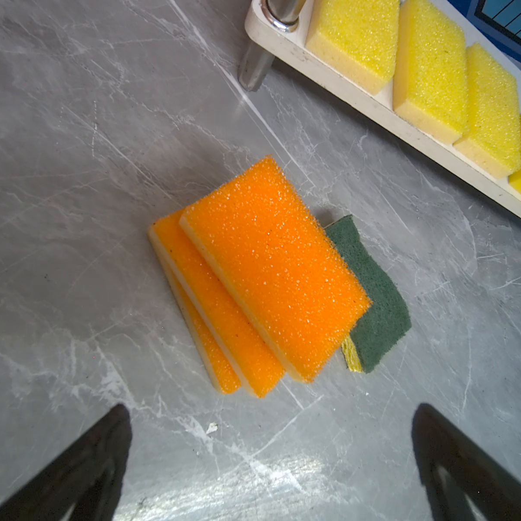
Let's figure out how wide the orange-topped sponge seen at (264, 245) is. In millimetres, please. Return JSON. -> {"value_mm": 70}
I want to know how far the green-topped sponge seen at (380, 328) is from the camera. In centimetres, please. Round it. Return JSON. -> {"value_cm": 25}
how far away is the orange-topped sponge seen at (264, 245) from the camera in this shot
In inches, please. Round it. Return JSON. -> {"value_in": 7}
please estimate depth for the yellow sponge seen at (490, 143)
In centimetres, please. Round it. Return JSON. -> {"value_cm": 27}
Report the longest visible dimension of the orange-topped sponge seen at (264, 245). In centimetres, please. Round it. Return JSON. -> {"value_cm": 11}
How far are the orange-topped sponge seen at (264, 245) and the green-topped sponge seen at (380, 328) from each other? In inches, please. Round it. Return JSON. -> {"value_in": 5}
